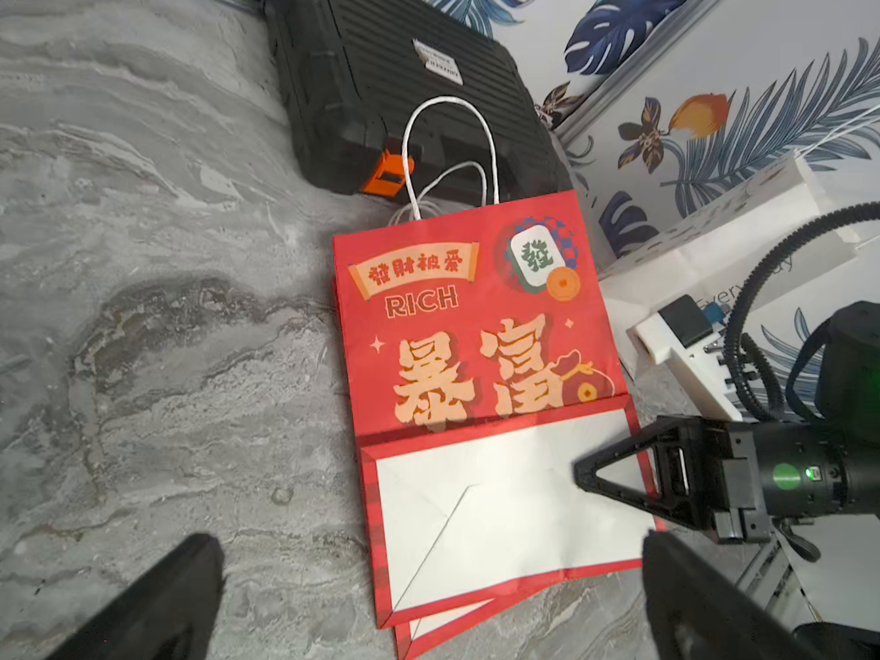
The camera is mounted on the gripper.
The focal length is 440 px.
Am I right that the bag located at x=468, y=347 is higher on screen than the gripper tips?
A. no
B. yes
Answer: B
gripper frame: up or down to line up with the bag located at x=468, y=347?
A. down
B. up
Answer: A
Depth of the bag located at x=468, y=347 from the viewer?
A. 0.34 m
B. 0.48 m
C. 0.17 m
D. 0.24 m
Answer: A
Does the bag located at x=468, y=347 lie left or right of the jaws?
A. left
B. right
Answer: B
